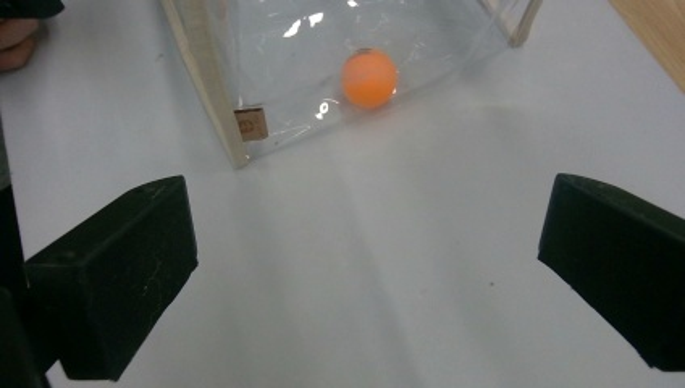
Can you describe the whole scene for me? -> An orange ball sits by some clear plastic that has pale wooden strips at its sides, on a white surface. Dark gripper jaws reach in from the left and right. Part of a hand shows at the upper left, and a wood-coloured surface shows at the upper right.
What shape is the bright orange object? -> It is round, like a sphere.
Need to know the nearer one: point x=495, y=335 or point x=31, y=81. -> Point x=495, y=335
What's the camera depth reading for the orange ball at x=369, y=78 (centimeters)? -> About 26 cm
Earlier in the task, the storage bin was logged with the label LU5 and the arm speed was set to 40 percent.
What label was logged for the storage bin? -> The storage bin was logged with the label LU5.
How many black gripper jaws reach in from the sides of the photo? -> Two jaws
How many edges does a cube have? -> Twelve edges
